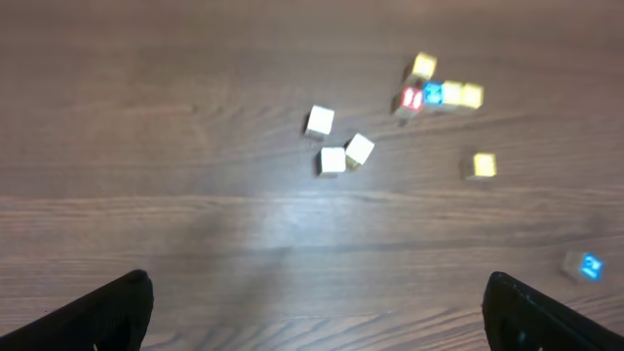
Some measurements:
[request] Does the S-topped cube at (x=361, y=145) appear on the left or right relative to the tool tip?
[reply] right
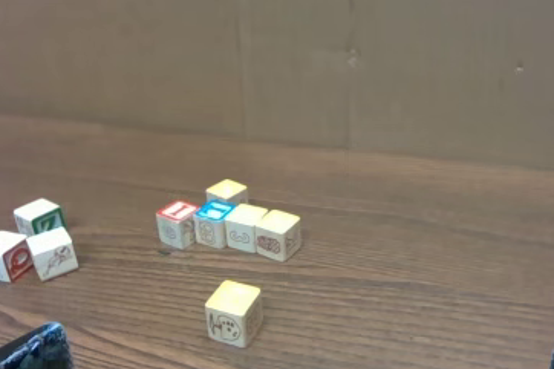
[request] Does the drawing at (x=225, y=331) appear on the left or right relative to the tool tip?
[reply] left
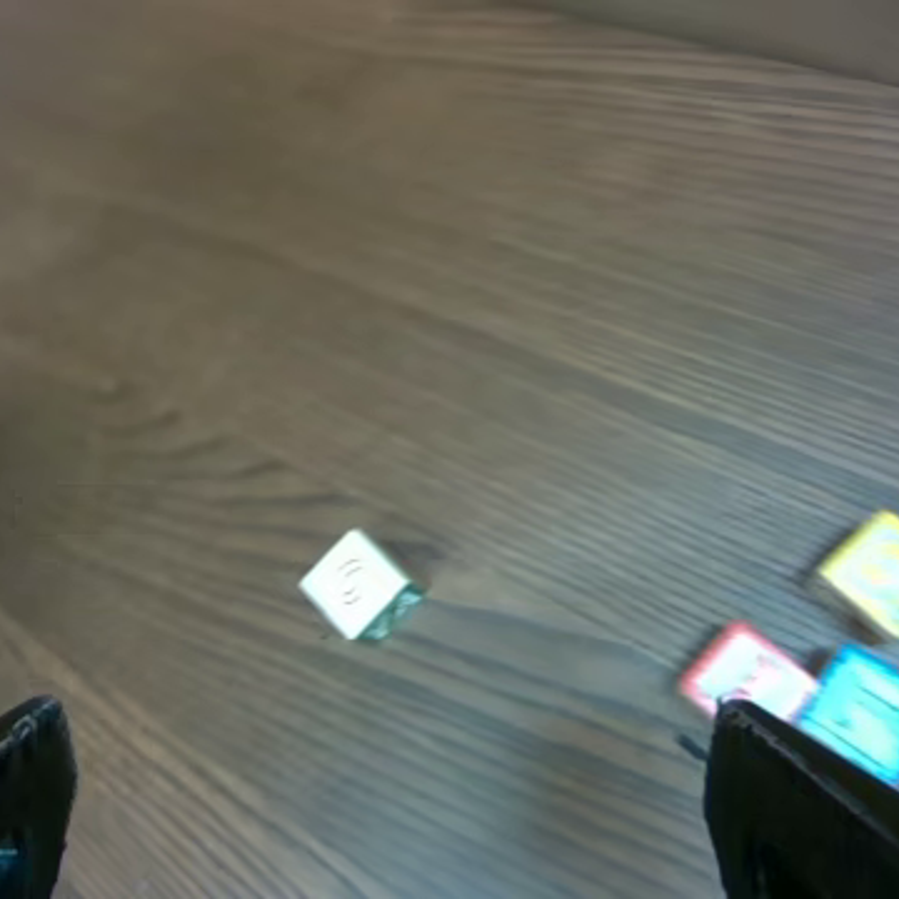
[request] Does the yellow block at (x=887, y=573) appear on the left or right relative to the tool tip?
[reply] right
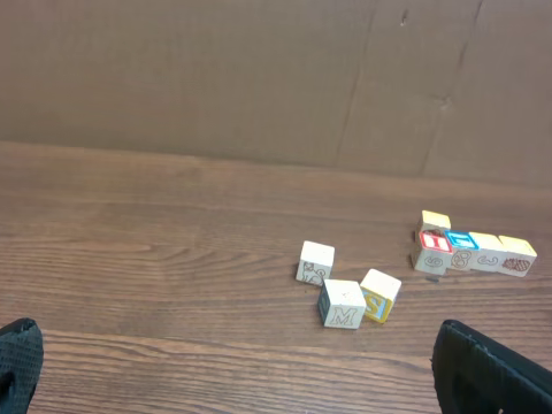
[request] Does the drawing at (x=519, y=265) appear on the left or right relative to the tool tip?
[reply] right
